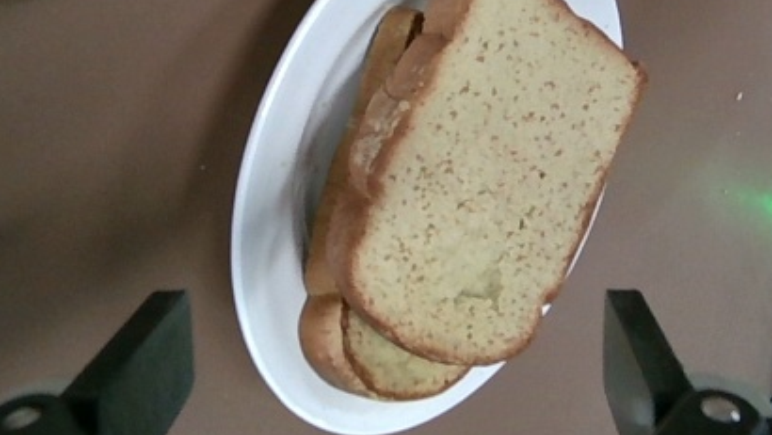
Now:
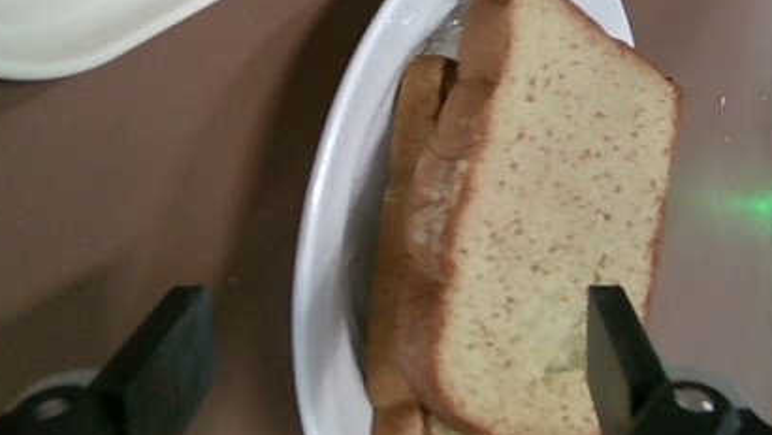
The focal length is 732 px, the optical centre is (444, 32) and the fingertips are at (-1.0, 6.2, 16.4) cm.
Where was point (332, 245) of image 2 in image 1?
[284, 154]
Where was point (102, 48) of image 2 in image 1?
out of view
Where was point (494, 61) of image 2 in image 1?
[451, 21]
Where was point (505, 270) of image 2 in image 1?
[430, 200]
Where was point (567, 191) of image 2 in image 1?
[504, 144]
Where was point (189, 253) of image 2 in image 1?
[166, 139]
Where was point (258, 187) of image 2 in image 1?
[233, 94]
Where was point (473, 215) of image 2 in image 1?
[406, 149]
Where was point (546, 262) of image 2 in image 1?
[473, 202]
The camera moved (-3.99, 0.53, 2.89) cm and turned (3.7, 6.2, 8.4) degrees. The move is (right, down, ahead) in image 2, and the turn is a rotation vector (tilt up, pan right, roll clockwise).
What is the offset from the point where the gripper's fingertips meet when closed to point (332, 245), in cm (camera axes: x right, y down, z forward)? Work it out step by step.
In image 1: (284, 154)
Lens distortion: small
Corrected for the turn = (284, 154) rotated by (-3.7, -6.2, -8.4) degrees = (220, 237)
Parallax in x = 220 - 332 = -112 px
Pixels from centre = 220 - 444 = -224 px
Depth = (focal length * move right - pixels from centre * move ahead) / parallax = (732 * (-3.99) - (-224) * 2.89) / (-112) = (-2920.68 - (-647.36)) / (-112) = -2273.32 / (-112) = 20.3 cm
Right of the camera = (x - centre x) * depth / focal length = (332 - 444) * 20.3 / 732 = -3.1 cm
Down from the camera = (y - centre y) * depth / focal length = (245 - 32) * 20.3 / 732 = 5.9 cm
From the fingertips = (right, down, depth) - fingertips = (-3.1, 5.9, 20.3) - (-1.0, 6.2, 16.4) = (-2.1, -0.3, 3.9) cm
Between the fingers? no
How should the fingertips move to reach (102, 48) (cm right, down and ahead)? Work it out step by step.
In image 1: out of view, so can't triangulate
Depth by eye ≈ 16.0 cm
Right of the camera = (x - centre x) * depth / focal length = (102 - 444) * 16.0 / 732 = -7.5 cm
Down from the camera = (y - centre y) * depth / focal length = (48 - 32) * 16.0 / 732 = 0.3 cm
From the fingertips = (right, down, depth) - fingertips = (-7.5, 0.3, 16.0) - (-1.0, 6.2, 16.4) = (-6.5, -5.9, -0.4) cm
Between the fingers? no
